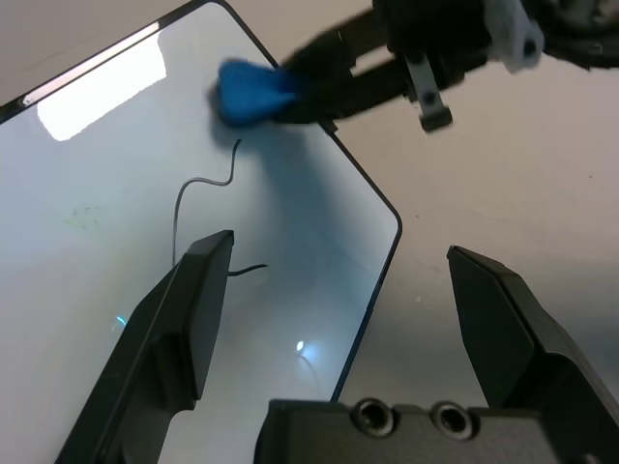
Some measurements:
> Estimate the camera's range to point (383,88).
0.199 m.
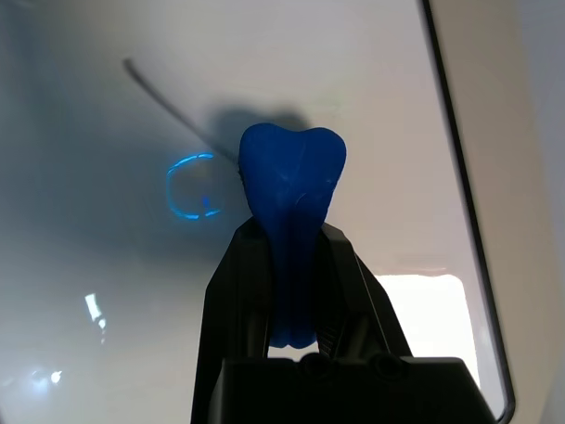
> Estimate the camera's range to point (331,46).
0.155 m.
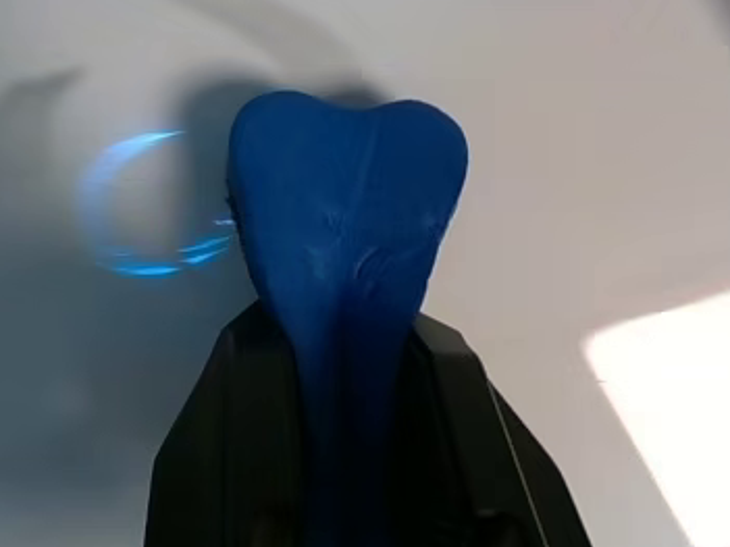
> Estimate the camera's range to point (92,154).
0.144 m.
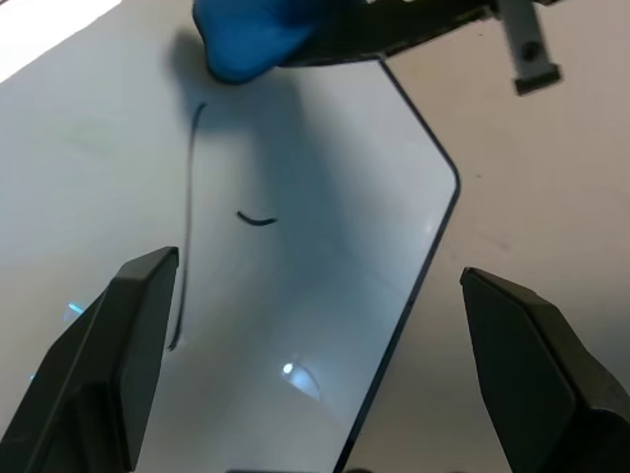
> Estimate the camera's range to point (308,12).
0.208 m.
